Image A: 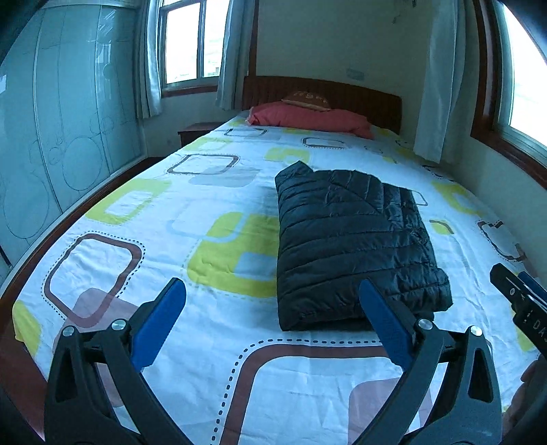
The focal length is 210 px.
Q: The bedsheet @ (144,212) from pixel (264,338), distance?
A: Roughly 42.1 centimetres.
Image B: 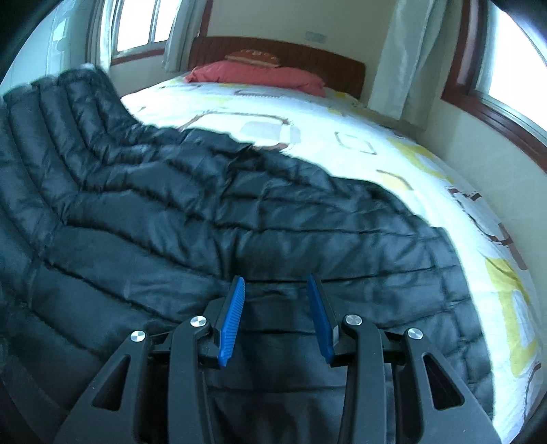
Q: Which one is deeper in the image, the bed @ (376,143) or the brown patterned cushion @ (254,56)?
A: Probably the brown patterned cushion.
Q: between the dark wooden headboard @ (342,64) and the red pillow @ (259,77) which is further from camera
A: The dark wooden headboard is the more distant one.
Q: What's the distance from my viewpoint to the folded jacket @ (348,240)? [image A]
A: Looks like 29.2 centimetres.
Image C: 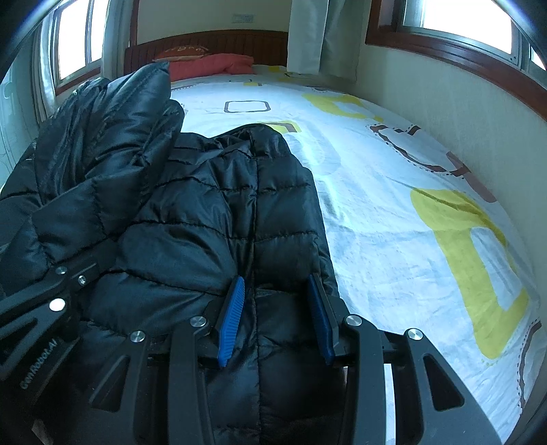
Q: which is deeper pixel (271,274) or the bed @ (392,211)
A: Looks like the bed @ (392,211).
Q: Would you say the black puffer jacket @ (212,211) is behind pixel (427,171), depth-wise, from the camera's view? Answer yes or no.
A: No
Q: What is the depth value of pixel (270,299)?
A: Roughly 11.4 centimetres from the viewpoint.
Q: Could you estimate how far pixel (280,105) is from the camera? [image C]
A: It's about 44.7 centimetres away.
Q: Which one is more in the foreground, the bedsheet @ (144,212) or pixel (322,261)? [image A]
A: It looks like pixel (322,261) is nearer.
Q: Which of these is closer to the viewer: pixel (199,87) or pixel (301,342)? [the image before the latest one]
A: Pixel (301,342).
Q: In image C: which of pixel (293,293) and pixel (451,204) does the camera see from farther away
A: I'd go with pixel (451,204).
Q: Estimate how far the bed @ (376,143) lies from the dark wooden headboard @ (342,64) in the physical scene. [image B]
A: Estimated: 135.5 centimetres.
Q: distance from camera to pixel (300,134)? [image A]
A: Maybe 117.3 centimetres.
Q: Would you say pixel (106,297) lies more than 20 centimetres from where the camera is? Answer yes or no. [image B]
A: No
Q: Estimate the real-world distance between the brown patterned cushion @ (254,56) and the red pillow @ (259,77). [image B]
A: ~22.2 centimetres
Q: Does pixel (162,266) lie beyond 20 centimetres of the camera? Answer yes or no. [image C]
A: No
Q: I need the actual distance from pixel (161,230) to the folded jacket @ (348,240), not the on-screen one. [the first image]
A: Roughly 37.6 centimetres in a straight line.
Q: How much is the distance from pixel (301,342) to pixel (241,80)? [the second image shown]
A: That's roughly 132.2 centimetres.
